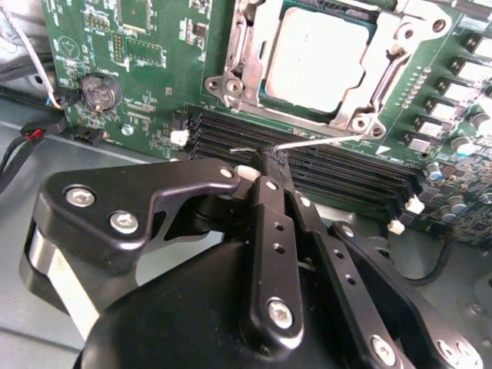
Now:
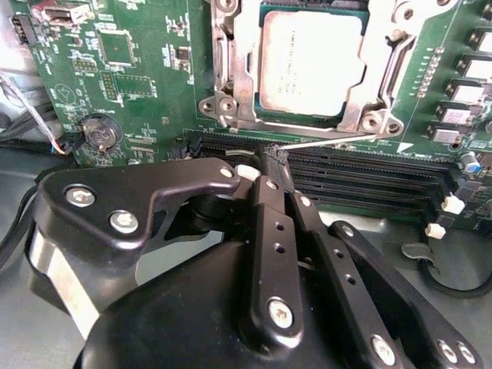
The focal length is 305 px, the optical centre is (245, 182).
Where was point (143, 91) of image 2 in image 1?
[152, 59]
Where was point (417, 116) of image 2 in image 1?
[398, 124]
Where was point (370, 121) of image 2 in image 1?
[359, 122]
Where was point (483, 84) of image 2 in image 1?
[456, 106]
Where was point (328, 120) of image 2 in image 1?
[322, 115]
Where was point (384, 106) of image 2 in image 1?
[373, 111]
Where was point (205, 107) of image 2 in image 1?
[211, 85]
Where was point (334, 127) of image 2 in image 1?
[327, 123]
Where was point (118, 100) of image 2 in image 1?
[125, 63]
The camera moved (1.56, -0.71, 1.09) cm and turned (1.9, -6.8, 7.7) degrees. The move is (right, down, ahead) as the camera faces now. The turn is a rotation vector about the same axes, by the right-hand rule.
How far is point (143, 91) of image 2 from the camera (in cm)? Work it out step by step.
In image 1: (152, 59)
Lens distortion: small
Without the rotation = (152, 59) rotated by (-1.9, 6.8, -7.7) degrees = (177, 85)
Shift in x = 177 - 143 = 34 px
Pixels from centre = 177 - 245 = -68 px
Depth = (focal length * move right - pixels from centre * move ahead) / shift = (305 * 1.56 - (-68) * 1.09) / 34 = (475.8 - (-74.12)) / 34 = 549.92 / 34 = 16.2 cm
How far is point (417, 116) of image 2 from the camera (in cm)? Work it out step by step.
In image 1: (398, 124)
Lens distortion: small
Without the rotation = (398, 124) rotated by (-1.9, 6.8, -7.7) degrees = (436, 107)
Shift in x = 436 - 417 = 19 px
Pixels from centre = 436 - 245 = 191 px
Depth = (focal length * move right - pixels from centre * move ahead) / shift = (305 * 1.56 - 191 * 1.09) / 19 = (475.8 - 208.19) / 19 = 267.61 / 19 = 14.1 cm
